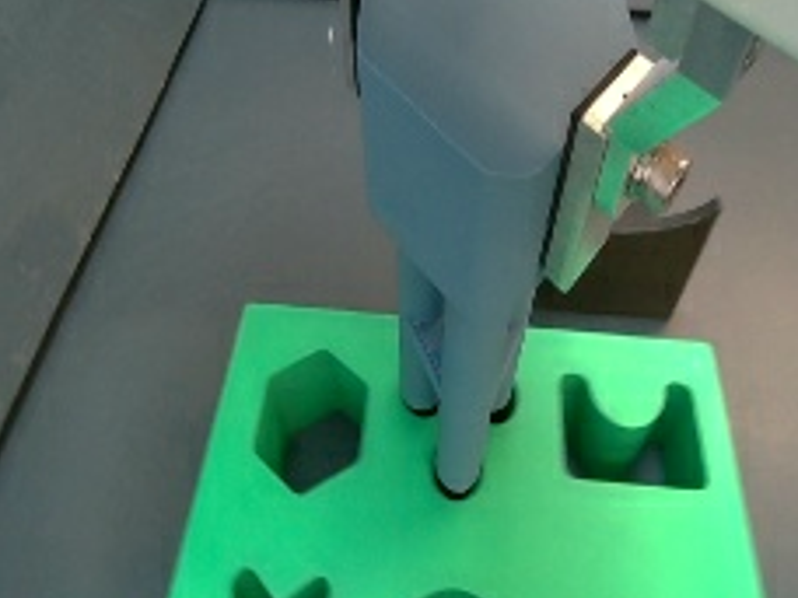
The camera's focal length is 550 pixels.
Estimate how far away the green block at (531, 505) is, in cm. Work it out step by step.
True size ≈ 22.8 cm
Edges: (194, 505), (740, 505)
Size in pixels = 740 − 194 = 546 px
Depth = focal length × true size / size in pixels = 550 × 22.8 / 546 = 23.0 cm
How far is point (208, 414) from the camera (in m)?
0.30
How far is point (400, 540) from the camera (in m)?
0.22
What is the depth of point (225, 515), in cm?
22.5
